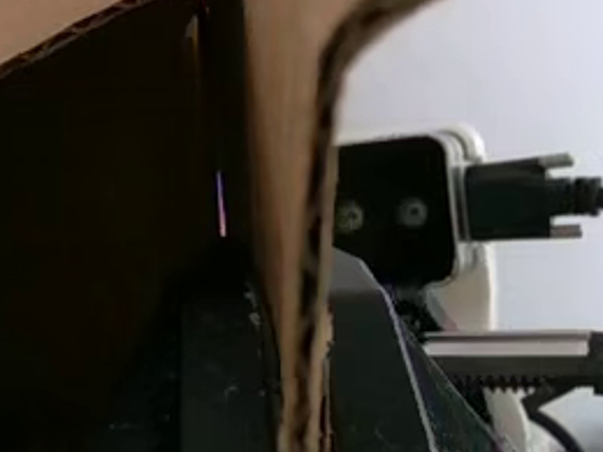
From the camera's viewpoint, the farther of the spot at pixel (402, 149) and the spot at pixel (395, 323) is the spot at pixel (402, 149).
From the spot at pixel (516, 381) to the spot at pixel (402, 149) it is 6.9 cm.
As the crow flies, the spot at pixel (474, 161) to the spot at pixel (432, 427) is 18.4 cm.
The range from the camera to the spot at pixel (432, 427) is 7.0 cm.
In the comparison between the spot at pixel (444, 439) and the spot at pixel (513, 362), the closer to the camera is the spot at pixel (444, 439).
